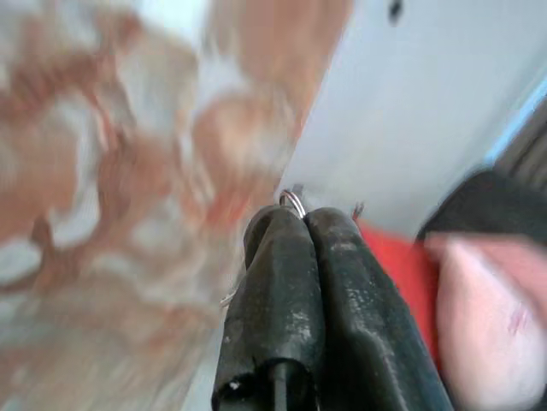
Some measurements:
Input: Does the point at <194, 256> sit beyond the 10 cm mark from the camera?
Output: Yes
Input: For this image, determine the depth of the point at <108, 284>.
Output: 21.0 cm
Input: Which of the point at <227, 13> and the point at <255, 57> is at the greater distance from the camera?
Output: The point at <255, 57>
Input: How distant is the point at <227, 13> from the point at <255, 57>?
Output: 3.3 cm
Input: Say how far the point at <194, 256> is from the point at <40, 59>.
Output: 16.1 cm
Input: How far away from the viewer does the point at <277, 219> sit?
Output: 8.1 cm
